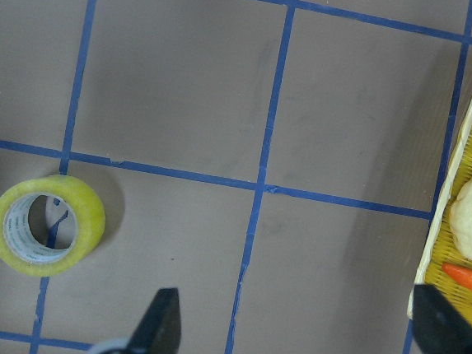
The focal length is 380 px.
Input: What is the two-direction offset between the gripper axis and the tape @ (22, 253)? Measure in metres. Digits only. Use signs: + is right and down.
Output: [-0.294, 0.081]
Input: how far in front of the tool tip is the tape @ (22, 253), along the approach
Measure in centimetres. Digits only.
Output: 26.8
